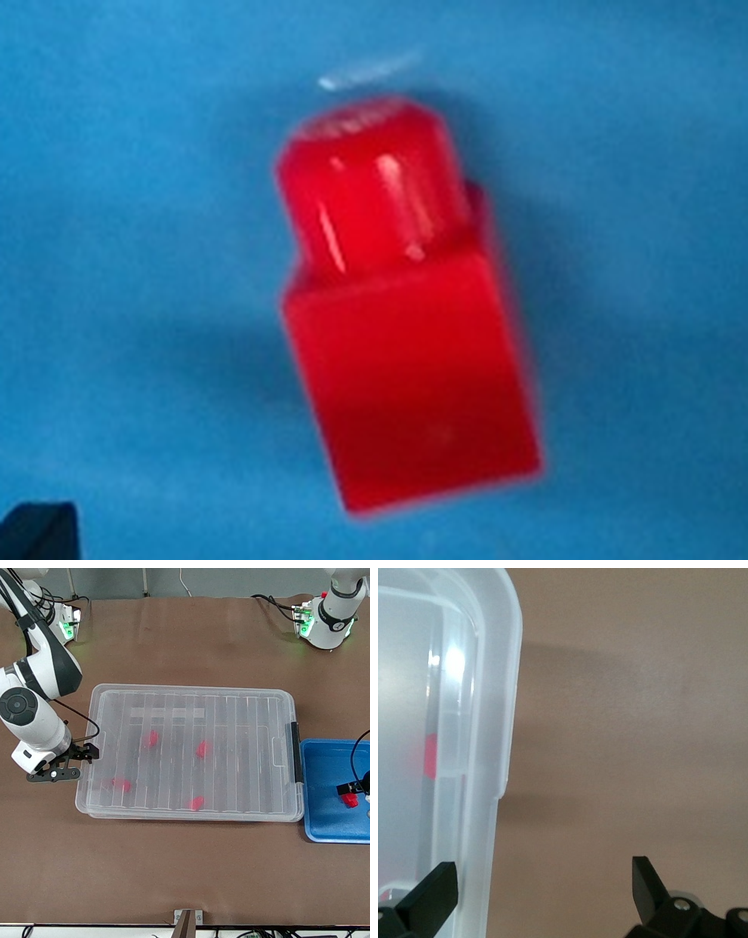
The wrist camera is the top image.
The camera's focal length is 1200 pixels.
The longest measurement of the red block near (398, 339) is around 6.0 centimeters.
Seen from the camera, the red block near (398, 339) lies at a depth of 17.2 centimeters.
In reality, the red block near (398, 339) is 3.3 centimeters wide.
